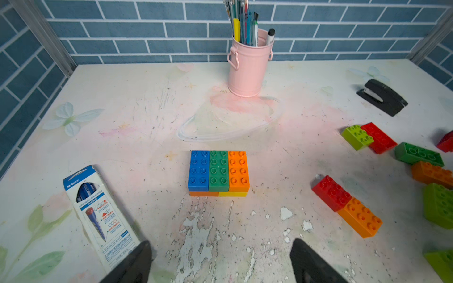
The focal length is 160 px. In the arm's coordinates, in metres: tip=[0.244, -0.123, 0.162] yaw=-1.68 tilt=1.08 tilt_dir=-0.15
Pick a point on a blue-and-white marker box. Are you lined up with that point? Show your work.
Blue-and-white marker box: at (100, 215)
Spot straight below the gripper: (213, 258)
Gap right in the picture ≈ -0.170 m
Gap up in the picture ≈ 0.050 m
Picture right, in the arm's axes = (cos(yaw), sin(yaw)) = (cos(-1.68), sin(-1.68)) = (-0.109, -0.994)
Picture up, in the arm's axes = (-sin(yaw), cos(yaw)) = (0.994, -0.109)
Move = gap right × picture right + gap up × picture up = -0.170 × (-0.109, -0.994) + 0.050 × (0.994, -0.109) = (0.068, 0.164) m
New position = tip + move = (0.244, -0.123) + (0.068, 0.164) = (0.312, 0.041) m
Distance to move = √(0.068² + 0.164²) = 0.178 m
Lined up (within 0.02 m)? 0.178 ≥ 0.02, so no
